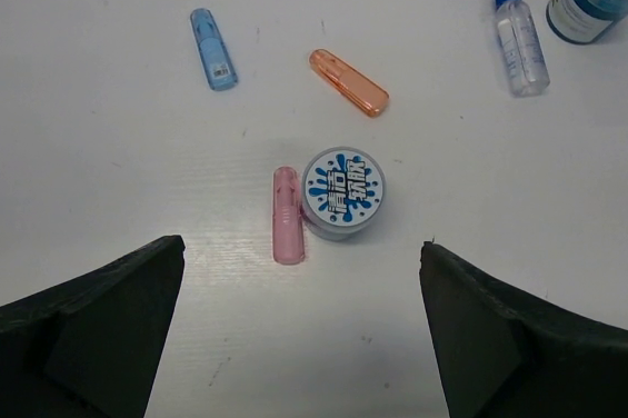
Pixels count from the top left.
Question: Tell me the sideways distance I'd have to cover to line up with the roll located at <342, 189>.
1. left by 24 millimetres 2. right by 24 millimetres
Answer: 2

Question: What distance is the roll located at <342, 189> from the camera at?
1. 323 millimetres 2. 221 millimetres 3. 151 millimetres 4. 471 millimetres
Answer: 1

